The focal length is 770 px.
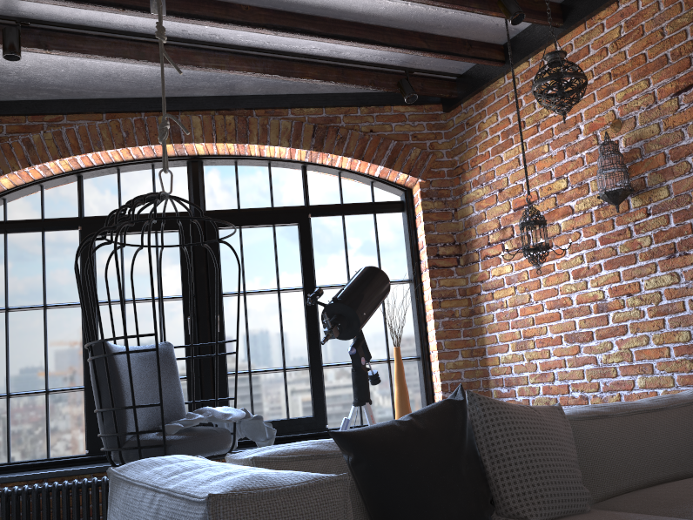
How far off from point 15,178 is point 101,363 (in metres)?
2.15

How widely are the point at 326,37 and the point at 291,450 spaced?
252 cm

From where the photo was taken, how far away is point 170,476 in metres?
1.76

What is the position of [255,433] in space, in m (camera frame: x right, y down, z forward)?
(-0.41, 0.79, 3.53)

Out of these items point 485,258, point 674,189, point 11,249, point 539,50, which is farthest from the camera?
point 11,249

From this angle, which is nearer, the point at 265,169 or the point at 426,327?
the point at 426,327

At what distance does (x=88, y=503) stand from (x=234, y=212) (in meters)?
1.98

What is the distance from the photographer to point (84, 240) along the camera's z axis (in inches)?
128

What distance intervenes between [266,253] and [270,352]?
550 cm

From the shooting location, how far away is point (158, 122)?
4886 millimetres

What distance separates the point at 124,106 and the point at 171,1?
1332mm

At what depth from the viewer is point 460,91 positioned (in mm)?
4938

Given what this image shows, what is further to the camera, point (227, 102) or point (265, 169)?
point (265, 169)

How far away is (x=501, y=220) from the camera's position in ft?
15.2

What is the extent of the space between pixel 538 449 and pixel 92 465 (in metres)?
3.25

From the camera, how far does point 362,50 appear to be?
4.48 metres

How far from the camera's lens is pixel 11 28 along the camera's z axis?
149 inches

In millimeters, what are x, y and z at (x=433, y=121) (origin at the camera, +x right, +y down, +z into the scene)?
(589, -930, 5165)

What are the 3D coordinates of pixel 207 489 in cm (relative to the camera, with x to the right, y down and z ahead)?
(-25, 41, 138)

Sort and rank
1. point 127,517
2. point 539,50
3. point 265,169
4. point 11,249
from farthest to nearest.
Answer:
1. point 265,169
2. point 11,249
3. point 539,50
4. point 127,517

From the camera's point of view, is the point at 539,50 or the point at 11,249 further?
the point at 11,249

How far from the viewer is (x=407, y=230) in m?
5.27

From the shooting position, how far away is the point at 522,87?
14.6 feet
